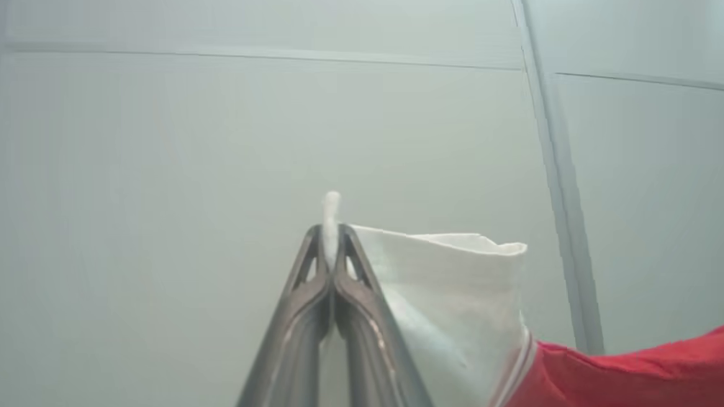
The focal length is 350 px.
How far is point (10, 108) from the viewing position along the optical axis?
1.449ft

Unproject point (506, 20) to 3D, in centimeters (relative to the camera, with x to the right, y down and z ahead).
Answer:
(23.8, -30.4, 60.3)

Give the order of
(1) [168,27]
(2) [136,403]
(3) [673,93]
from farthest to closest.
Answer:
(3) [673,93], (1) [168,27], (2) [136,403]

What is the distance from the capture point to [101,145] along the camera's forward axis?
41.1 cm

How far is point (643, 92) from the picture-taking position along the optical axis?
65.2 centimetres

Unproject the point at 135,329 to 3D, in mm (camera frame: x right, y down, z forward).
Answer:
(-244, 137, 359)

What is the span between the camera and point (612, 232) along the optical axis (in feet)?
1.881

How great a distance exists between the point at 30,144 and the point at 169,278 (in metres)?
0.287

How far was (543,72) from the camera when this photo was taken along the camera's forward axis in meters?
0.601

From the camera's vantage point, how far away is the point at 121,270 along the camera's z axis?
366 millimetres

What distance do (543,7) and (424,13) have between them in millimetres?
232

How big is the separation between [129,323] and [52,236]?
0.139 meters

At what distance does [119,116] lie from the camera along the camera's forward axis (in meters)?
0.418

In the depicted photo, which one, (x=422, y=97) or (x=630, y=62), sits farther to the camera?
(x=630, y=62)

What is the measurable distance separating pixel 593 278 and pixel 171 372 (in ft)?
1.960

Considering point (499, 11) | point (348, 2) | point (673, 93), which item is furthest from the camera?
point (673, 93)

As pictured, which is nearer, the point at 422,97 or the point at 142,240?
the point at 142,240

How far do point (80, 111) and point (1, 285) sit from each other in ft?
0.745

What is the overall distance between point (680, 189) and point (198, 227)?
77.2cm

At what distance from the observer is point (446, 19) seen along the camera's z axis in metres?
0.572

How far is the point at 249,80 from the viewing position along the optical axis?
1.506ft

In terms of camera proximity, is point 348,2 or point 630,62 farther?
point 630,62

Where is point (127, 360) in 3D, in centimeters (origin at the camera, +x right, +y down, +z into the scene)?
(-24.9, 16.8, 35.0)
